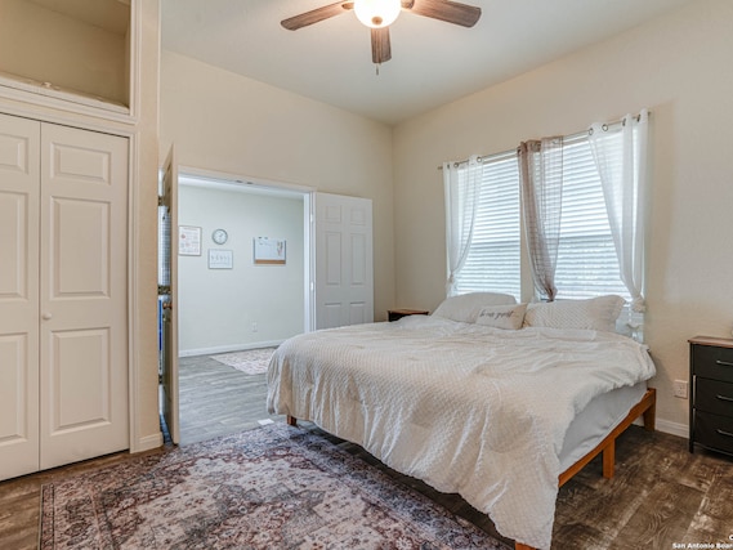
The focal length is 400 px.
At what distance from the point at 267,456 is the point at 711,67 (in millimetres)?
3838

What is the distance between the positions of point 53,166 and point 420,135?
3.54 m

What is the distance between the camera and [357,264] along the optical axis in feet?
15.0

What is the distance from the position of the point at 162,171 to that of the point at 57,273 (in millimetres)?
1166

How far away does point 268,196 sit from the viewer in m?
6.41

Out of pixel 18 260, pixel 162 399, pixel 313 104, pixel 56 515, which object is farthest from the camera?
pixel 313 104

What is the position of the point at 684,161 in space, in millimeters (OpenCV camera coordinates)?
(2202, -784, 2736)

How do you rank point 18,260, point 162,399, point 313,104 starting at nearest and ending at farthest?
point 18,260 → point 162,399 → point 313,104

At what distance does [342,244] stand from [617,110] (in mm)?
2771

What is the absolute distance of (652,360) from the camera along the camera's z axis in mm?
2886

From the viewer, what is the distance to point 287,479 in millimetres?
2169

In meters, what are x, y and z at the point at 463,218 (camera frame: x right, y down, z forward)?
(1.01, -0.59, 4.14)

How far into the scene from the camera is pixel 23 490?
6.82 ft

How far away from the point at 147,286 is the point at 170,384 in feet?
2.18

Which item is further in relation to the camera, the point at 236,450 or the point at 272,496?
the point at 236,450

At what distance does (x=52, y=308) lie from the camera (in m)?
2.28

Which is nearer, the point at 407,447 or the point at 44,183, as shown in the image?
the point at 407,447

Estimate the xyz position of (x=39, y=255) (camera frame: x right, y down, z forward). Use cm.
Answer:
(-183, -11, 225)

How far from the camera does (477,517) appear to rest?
5.96 feet

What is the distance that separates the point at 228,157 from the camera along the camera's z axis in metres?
3.71

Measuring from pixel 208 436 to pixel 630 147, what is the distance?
369cm

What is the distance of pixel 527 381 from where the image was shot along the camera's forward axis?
172cm
